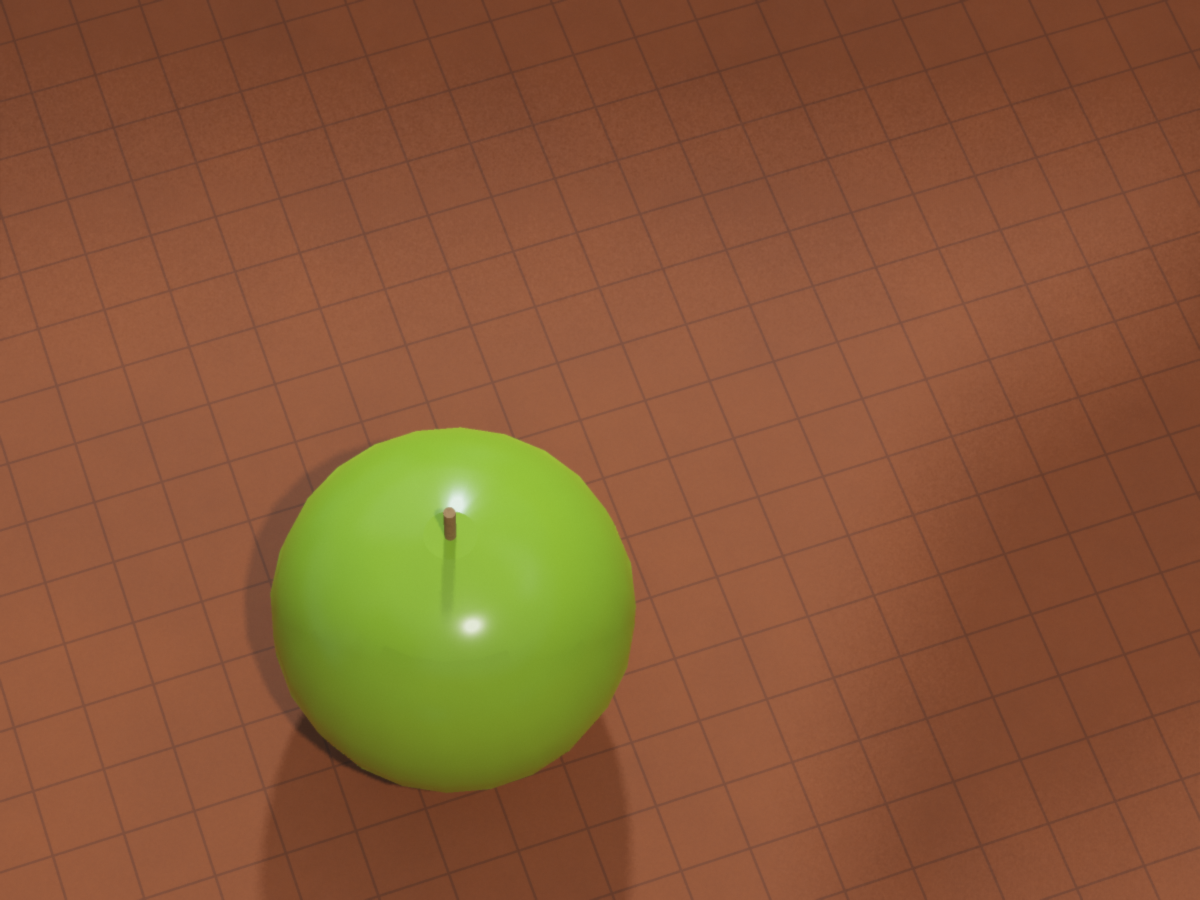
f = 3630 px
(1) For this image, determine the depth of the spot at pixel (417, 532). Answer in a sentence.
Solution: The camera is 73 centimeters from the spot at pixel (417, 532).
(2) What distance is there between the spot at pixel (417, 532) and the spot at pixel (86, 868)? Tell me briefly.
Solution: roughly 11 centimeters
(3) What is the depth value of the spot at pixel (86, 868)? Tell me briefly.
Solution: Maybe 77 centimeters.
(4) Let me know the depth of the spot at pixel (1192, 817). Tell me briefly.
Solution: Depth: 78 centimeters.
